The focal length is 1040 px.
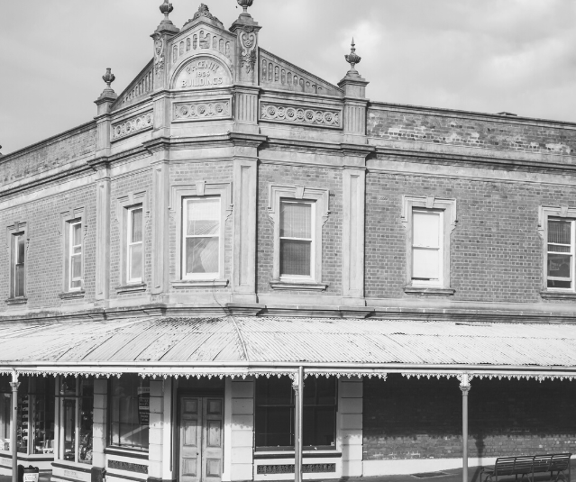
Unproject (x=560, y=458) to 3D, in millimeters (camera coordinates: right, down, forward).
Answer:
(5687, 4546, 22057)

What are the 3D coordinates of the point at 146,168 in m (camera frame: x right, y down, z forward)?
(-3.25, -1.68, 23.78)

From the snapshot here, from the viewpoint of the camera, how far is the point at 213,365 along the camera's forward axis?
63.8ft

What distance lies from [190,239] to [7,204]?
10.1 m

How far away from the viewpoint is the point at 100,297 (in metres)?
25.4

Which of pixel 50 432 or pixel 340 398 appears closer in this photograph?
pixel 340 398

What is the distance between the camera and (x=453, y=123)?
25020 mm

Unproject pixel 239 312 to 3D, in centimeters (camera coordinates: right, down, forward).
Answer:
(-104, 153, 2227)

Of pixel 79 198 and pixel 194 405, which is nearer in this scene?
pixel 194 405

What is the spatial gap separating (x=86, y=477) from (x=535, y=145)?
536 inches

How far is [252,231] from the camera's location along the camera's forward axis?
2265 cm

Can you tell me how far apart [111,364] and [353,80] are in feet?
28.2

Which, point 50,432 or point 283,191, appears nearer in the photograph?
point 283,191

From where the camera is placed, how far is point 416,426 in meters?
23.9

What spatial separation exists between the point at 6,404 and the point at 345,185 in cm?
1258

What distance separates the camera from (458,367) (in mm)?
20707

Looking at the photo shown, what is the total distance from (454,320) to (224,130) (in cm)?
704

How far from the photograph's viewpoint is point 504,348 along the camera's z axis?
22.6 meters

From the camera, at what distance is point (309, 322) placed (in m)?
22.5

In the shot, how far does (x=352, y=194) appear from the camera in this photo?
23653mm

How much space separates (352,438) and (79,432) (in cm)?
727
